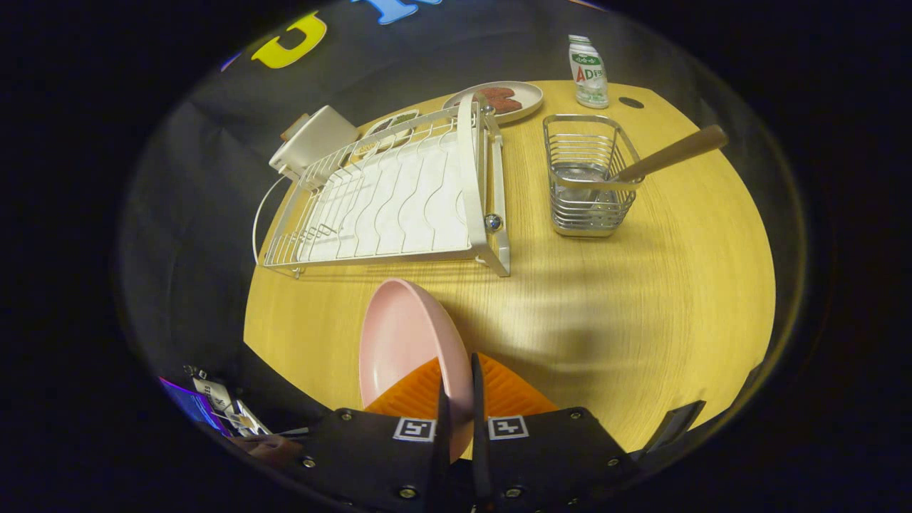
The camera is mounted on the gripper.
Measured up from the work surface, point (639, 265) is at 0 mm.
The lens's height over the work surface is 210 mm.
